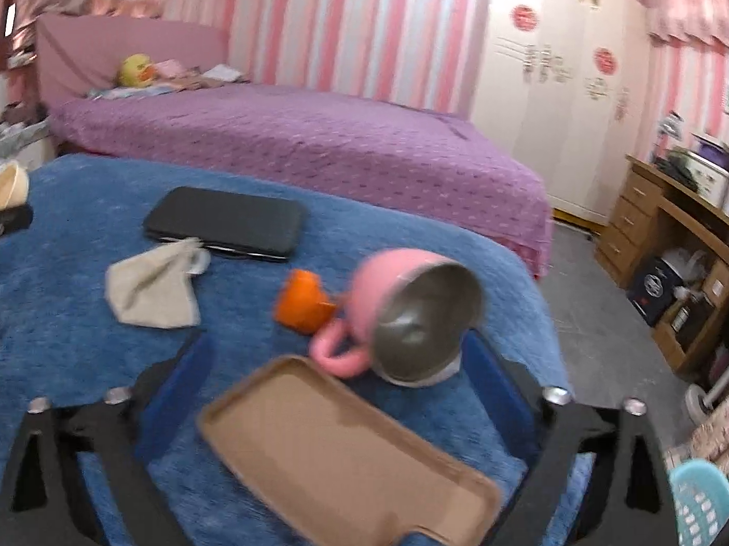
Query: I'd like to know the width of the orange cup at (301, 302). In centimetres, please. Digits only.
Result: 3.8
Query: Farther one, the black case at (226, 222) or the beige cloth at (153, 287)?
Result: black case
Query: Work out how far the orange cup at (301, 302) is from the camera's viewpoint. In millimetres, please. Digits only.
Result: 198
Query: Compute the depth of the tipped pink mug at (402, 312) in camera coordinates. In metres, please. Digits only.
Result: 0.222
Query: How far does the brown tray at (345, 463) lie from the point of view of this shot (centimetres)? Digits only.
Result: 12.9
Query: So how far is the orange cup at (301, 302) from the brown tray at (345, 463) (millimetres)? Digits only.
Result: 102
